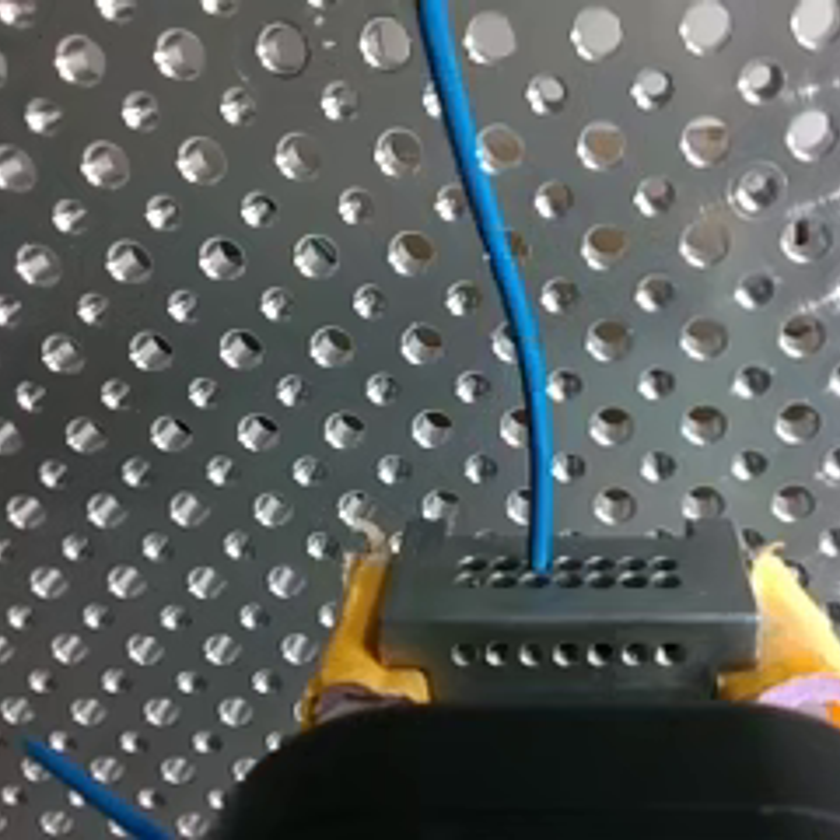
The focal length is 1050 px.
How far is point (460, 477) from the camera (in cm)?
24.1
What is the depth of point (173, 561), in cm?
25.7
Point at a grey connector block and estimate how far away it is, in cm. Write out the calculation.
Location: (621, 628)
Edges: (383, 612), (754, 612)
Size in pixels = 754 - 383 = 371 px
Physical size ≈ 4.0 cm
Depth = focal length * physical size / size in pixels = 1050 * 4.0 / 371 = 11.3 cm
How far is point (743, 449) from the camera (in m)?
0.233
